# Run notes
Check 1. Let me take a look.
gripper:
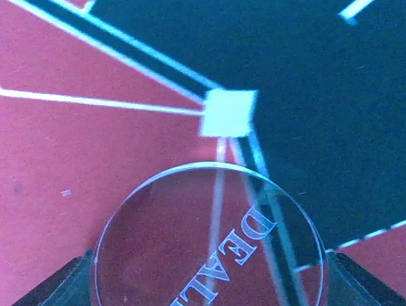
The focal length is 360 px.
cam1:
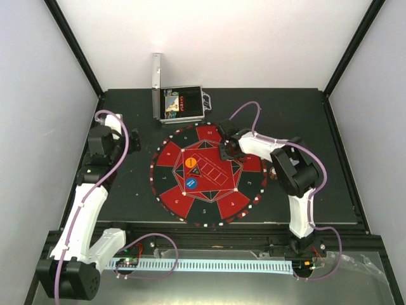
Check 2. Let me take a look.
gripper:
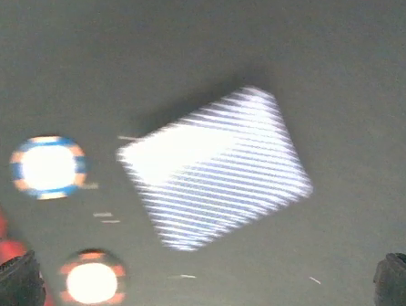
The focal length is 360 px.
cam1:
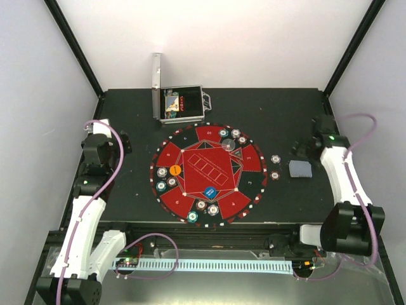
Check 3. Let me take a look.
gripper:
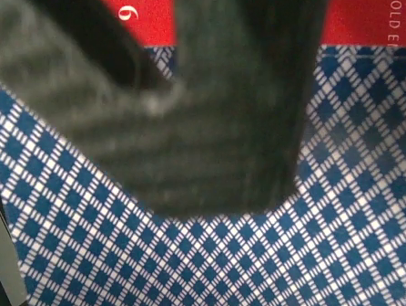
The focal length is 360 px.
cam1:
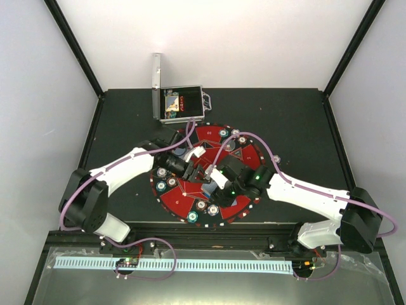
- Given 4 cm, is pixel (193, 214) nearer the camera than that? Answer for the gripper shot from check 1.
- no
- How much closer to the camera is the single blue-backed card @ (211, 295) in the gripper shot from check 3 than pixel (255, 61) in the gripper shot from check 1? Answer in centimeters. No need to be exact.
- 3 cm
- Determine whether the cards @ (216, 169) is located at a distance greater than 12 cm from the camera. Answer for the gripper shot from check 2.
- yes
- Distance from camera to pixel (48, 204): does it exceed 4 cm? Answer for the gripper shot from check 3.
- yes
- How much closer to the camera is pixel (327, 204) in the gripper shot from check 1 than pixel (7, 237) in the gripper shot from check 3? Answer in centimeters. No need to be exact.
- 13 cm
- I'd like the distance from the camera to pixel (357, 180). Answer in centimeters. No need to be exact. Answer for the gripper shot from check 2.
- 22 cm
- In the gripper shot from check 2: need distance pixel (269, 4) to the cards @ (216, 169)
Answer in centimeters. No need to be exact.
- 11 cm
